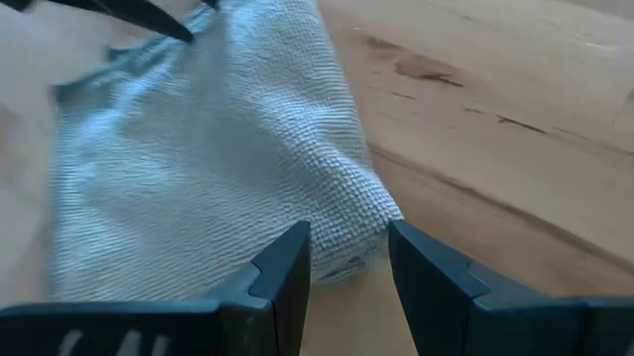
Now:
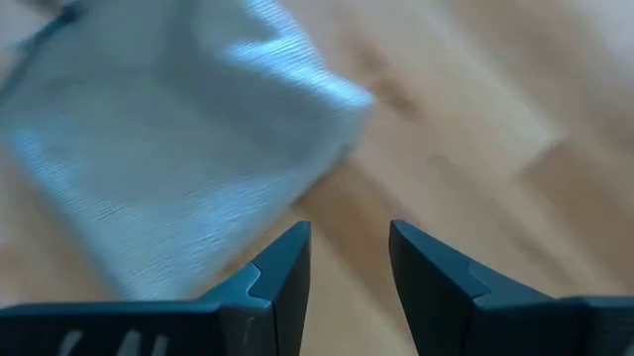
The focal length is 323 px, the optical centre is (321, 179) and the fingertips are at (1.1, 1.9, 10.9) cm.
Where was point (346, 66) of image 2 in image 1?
[359, 58]
